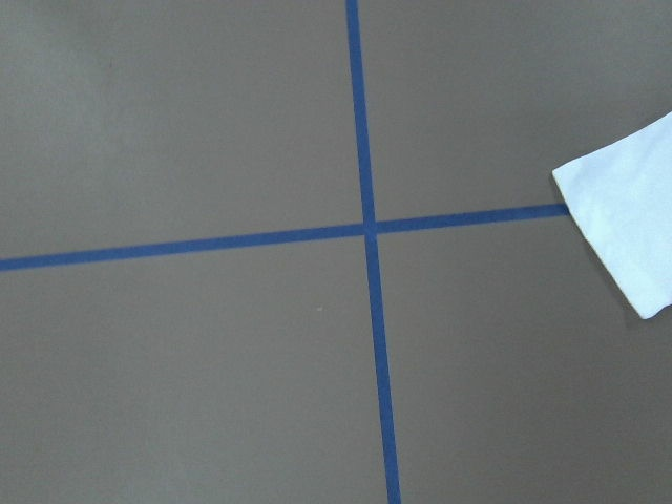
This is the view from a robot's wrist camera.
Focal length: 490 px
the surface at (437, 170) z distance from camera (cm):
39.1
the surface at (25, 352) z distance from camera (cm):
40.5
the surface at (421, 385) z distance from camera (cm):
37.9
